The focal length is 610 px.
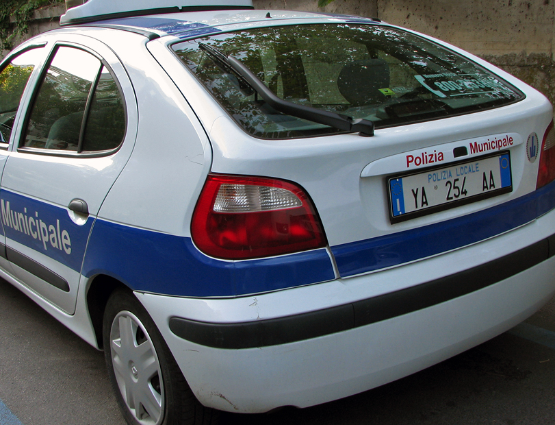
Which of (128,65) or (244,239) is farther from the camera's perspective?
(128,65)

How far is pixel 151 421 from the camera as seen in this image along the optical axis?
2.30m

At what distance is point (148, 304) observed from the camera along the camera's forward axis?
2051 millimetres

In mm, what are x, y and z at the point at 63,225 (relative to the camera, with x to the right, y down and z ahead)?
(-885, 55, 2499)

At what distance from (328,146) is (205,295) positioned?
1.97 feet

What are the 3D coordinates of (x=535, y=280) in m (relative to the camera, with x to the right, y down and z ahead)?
(0.96, 0.25, 2.33)

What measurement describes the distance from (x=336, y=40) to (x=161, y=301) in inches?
53.9

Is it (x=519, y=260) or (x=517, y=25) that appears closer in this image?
(x=519, y=260)

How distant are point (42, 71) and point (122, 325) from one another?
1394 millimetres

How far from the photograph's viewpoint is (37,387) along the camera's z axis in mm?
2857

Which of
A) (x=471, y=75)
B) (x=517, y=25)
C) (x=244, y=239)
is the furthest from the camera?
(x=517, y=25)

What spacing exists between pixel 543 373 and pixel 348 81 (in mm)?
1538

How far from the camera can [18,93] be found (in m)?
3.16

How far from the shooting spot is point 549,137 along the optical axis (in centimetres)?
251

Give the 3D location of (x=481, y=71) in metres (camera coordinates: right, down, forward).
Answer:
(0.89, -0.61, 2.72)

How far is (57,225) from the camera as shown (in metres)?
2.54

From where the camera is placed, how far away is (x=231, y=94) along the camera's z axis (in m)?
2.11

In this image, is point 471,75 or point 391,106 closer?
point 391,106

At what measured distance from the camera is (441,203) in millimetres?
2110

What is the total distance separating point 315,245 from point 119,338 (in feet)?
3.19

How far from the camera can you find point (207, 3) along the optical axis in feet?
11.1

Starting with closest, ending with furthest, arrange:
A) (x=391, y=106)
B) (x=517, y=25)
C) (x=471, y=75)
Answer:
(x=391, y=106) → (x=471, y=75) → (x=517, y=25)

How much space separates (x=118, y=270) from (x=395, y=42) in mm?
1605
